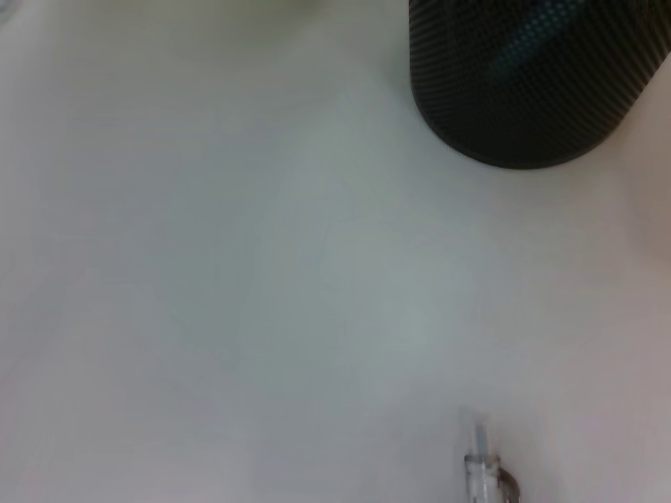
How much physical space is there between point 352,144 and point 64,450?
14.4 cm

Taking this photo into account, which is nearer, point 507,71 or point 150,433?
point 507,71

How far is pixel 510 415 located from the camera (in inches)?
7.84

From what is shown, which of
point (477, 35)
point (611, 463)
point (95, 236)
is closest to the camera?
point (477, 35)

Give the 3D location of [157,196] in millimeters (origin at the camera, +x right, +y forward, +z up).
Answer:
(-67, 233, 21)

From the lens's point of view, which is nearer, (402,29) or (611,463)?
(611,463)

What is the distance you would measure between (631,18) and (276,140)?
124mm

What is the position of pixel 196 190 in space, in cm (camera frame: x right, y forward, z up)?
(-5.3, 23.1, 2.3)

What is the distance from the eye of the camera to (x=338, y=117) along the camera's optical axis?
0.231 metres

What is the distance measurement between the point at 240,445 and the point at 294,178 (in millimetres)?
93

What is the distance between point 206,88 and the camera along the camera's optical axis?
24.1cm

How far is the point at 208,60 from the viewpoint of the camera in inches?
9.59

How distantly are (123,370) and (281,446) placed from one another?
6.1cm

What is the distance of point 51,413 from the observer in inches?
8.58

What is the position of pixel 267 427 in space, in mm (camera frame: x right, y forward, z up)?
(-24, 208, -57)

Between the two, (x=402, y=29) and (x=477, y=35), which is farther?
(x=402, y=29)

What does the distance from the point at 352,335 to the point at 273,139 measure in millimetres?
78

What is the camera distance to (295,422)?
207mm

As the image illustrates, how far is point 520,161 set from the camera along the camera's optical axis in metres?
0.211

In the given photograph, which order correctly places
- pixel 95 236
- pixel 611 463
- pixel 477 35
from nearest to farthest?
pixel 477 35, pixel 611 463, pixel 95 236

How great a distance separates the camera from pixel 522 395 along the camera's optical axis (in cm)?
20.1

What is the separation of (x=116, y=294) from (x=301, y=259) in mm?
67

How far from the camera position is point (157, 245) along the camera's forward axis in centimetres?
22.8
